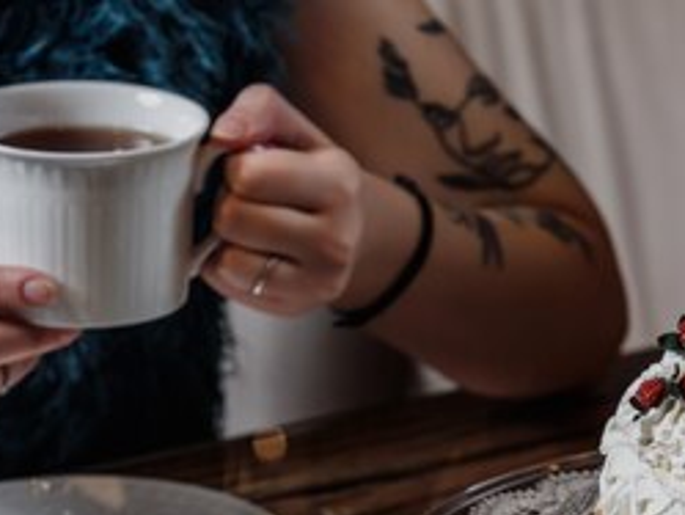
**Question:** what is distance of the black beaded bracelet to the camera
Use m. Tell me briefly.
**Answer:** The black beaded bracelet sits about 1.64 m away.

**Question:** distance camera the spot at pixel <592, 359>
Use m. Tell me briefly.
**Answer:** The camera is 1.63 m from the spot at pixel <592, 359>.

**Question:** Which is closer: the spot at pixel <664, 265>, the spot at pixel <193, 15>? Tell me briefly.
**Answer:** It's the spot at pixel <193, 15>.

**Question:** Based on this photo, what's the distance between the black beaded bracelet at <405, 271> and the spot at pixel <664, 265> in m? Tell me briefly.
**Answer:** approx 0.46 m

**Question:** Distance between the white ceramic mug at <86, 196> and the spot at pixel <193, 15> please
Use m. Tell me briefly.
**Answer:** About 0.34 m.

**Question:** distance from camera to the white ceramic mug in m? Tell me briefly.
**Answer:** About 1.32 m from the camera.

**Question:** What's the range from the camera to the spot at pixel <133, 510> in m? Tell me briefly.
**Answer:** About 1.46 m.

